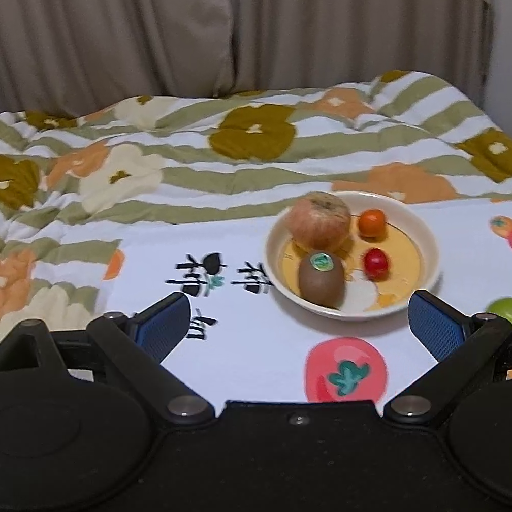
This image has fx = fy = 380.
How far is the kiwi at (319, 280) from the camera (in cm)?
36.4
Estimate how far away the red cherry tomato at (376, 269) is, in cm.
41.5
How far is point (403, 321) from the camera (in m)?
0.356
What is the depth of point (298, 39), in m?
1.314
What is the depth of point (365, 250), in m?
0.435
